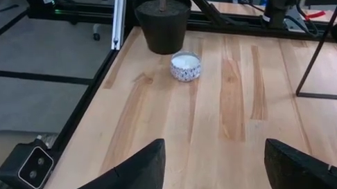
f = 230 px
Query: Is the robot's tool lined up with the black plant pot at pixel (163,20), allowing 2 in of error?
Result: no
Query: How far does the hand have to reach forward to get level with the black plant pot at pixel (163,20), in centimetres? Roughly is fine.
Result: About 37 cm.
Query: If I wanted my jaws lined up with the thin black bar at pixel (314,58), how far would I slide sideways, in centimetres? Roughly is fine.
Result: Maybe 18 cm to the right.
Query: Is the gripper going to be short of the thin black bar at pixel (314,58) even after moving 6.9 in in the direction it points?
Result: yes
